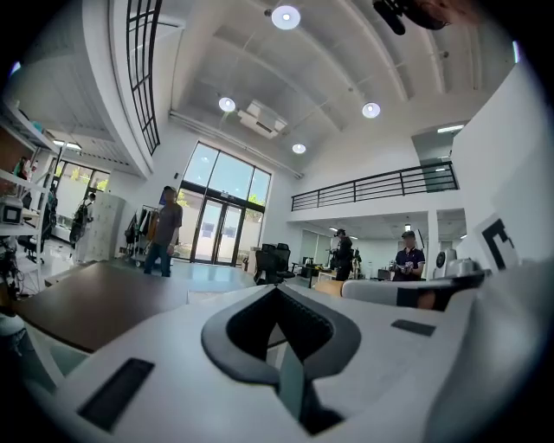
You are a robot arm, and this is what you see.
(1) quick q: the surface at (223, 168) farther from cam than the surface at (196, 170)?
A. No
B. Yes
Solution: B
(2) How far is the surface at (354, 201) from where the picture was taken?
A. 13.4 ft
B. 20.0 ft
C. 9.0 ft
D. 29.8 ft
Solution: A
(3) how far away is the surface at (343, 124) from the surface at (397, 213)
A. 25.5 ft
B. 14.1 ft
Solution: B
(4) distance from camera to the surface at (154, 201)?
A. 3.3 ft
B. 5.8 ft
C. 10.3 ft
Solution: C
